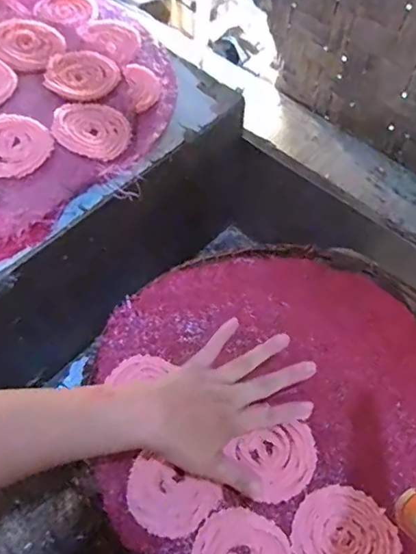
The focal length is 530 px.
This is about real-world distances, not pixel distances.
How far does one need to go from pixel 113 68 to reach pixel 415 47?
377 millimetres

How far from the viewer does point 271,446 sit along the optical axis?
45.4cm

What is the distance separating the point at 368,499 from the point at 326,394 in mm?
99

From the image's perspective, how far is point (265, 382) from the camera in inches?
17.92

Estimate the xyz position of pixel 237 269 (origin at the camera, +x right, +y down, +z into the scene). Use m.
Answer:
(0.032, -0.007, 0.564)

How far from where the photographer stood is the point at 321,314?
20.90 inches

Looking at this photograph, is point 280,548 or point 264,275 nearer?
point 280,548

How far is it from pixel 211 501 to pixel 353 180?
1.745ft

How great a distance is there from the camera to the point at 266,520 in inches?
16.41

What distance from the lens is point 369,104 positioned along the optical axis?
0.800 m

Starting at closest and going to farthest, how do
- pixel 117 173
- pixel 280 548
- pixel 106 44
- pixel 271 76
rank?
pixel 280 548 < pixel 117 173 < pixel 106 44 < pixel 271 76

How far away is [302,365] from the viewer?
46.1cm

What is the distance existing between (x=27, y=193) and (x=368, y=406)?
39.9 centimetres

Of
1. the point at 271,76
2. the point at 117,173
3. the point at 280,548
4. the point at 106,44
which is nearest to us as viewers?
the point at 280,548

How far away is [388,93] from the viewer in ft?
2.495

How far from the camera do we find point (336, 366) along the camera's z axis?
499 mm

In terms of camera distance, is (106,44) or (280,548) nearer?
(280,548)

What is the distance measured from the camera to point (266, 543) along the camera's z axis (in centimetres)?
40.6

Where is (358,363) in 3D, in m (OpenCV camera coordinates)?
(0.146, 0.084, 0.500)

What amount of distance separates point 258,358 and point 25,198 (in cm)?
29.2

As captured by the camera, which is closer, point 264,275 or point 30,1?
point 264,275

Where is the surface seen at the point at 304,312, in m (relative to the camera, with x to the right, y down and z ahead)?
(0.099, 0.036, 0.534)

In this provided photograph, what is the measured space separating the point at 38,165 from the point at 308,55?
0.468m
